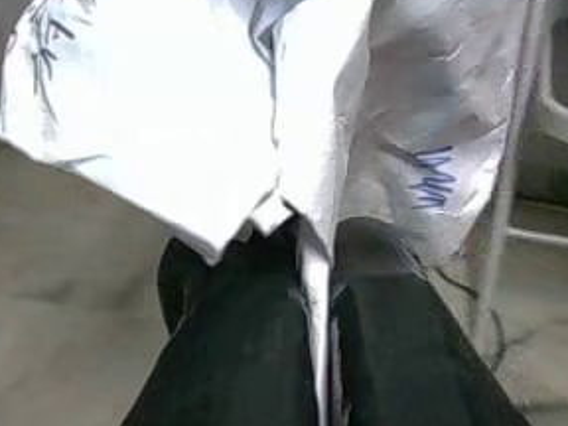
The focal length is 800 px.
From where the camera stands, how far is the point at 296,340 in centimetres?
6.7

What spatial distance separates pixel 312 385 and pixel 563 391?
3.565 ft

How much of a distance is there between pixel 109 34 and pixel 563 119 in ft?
2.97

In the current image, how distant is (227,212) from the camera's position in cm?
7.6

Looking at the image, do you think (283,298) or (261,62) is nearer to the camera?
(283,298)

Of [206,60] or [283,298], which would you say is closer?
[283,298]

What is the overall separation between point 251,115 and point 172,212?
1.6 centimetres

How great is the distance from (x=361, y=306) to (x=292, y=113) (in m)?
0.02

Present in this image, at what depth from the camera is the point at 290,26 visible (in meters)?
0.09

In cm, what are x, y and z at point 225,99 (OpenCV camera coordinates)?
(-0.6, -1.2, 8.8)

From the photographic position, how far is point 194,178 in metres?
0.08

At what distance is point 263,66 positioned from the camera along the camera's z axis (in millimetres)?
93

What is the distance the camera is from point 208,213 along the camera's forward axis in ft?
0.25

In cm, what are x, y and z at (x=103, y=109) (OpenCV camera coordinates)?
(-2.0, -1.1, 8.6)

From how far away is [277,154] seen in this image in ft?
0.27

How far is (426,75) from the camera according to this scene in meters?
0.11

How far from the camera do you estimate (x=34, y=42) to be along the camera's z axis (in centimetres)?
9.2

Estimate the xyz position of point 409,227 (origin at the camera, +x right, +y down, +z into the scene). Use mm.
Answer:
(19, 2, 125)

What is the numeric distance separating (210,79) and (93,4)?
1.7 centimetres
